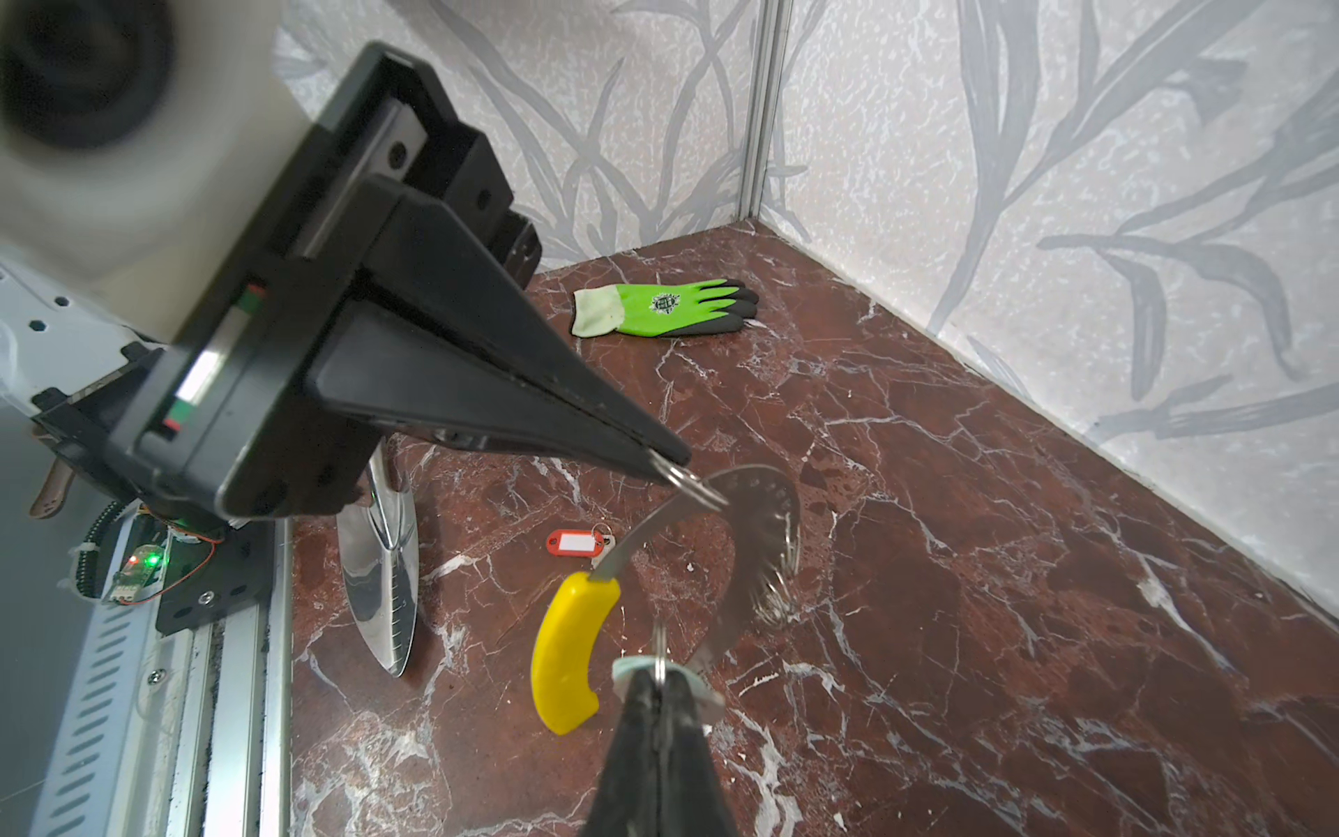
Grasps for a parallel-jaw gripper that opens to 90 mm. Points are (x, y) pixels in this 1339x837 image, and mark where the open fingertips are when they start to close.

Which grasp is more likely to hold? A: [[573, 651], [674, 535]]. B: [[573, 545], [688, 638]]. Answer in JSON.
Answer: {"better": "B", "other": "too_narrow"}

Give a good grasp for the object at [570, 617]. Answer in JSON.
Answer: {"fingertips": [[543, 562], [694, 649]]}

